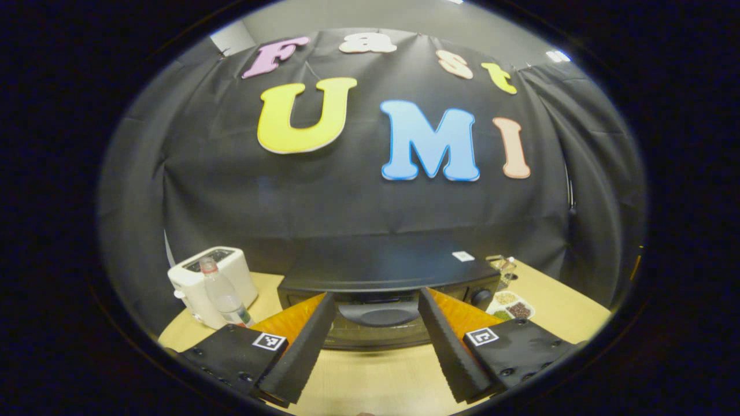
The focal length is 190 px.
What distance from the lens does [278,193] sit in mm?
523

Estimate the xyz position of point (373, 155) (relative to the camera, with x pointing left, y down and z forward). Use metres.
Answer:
(-0.008, -0.195, 0.548)

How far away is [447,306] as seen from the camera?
106 millimetres

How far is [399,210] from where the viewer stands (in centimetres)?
56.7

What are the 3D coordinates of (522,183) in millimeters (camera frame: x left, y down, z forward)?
(-671, -139, 602)

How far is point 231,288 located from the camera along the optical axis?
23.4 centimetres

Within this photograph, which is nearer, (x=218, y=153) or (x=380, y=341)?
(x=380, y=341)

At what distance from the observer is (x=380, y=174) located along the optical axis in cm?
55.4

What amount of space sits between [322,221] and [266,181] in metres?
0.23

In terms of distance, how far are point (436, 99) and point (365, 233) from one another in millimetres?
629

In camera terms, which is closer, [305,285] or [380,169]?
[305,285]

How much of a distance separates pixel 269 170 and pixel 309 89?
367 mm

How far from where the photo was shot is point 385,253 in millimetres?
345

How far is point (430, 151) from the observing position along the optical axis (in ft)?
1.84

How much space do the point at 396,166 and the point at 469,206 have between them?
0.30 metres

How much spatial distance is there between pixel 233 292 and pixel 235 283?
4.94 inches

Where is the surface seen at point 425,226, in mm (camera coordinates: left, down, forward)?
(-178, 57, 577)

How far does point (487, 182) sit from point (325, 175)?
0.58 meters

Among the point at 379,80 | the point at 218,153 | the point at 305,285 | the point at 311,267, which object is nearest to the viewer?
the point at 305,285

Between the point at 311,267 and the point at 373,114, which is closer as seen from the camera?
the point at 311,267

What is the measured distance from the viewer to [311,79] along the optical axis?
504 mm

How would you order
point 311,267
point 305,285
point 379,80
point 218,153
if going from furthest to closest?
1. point 379,80
2. point 218,153
3. point 311,267
4. point 305,285

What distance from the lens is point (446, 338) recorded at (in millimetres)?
69
